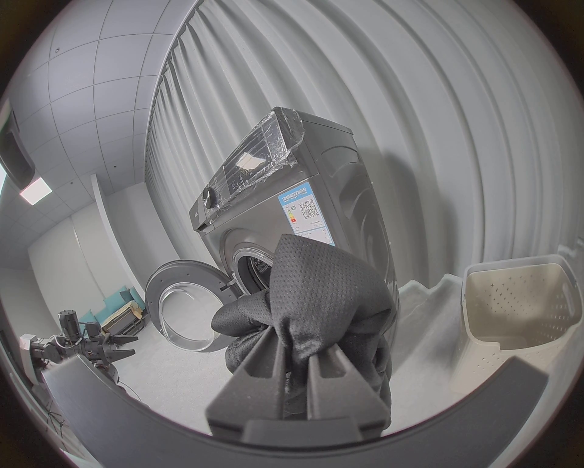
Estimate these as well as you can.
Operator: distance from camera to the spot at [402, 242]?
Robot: I'd estimate 70.8 cm.
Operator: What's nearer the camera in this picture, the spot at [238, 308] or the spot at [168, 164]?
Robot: The spot at [238, 308] is nearer the lens.
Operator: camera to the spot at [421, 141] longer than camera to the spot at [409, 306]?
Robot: No.
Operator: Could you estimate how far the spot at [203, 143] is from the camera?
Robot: It's about 109.7 cm away.
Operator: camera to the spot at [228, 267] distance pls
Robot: The spot at [228, 267] sits about 60.5 cm away.
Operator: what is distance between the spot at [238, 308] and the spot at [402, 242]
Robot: About 85.7 cm, straight-line.
